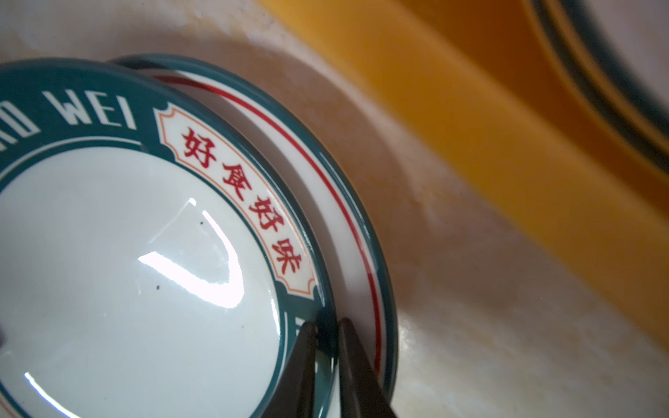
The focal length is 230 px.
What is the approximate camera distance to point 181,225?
106 mm

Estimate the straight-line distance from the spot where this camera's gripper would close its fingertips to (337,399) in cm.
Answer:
3.1

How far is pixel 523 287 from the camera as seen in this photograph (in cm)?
9.1

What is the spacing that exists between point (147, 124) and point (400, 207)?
106 mm

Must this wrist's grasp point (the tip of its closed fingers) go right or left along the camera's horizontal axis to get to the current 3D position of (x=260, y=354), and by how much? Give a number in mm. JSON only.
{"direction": "left", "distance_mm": 29}

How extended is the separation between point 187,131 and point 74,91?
0.047 meters

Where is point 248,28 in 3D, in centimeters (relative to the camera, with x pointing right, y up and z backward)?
(-3.3, 6.7, -9.8)

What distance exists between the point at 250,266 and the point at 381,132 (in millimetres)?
77

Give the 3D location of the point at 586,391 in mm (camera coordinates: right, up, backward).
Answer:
(101, -70, -91)

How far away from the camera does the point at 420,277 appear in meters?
0.100

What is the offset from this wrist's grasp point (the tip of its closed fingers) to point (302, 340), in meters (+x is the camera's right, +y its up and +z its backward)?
(-0.007, 0.006, 0.015)

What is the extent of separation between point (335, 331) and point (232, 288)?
0.163 feet

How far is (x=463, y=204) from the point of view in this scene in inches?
3.59

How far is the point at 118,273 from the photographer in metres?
0.117

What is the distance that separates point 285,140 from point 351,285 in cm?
5.5

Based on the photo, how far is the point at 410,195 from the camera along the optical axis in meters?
0.095

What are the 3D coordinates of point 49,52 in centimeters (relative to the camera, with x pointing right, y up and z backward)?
(-15.0, 7.4, -12.6)

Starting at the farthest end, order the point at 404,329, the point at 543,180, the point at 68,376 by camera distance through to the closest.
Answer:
the point at 68,376, the point at 404,329, the point at 543,180

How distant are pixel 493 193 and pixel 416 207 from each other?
0.027 m

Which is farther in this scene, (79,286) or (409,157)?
(79,286)

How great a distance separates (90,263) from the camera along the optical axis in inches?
4.61

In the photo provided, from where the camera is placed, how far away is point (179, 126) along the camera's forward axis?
8.9 centimetres

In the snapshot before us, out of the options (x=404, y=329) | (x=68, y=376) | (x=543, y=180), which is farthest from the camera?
(x=68, y=376)

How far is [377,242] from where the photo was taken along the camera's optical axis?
0.081m

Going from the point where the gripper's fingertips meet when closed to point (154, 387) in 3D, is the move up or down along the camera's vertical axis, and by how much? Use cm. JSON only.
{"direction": "down", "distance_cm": 4.1}

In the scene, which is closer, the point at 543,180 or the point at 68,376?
the point at 543,180

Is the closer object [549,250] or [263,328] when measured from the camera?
[549,250]
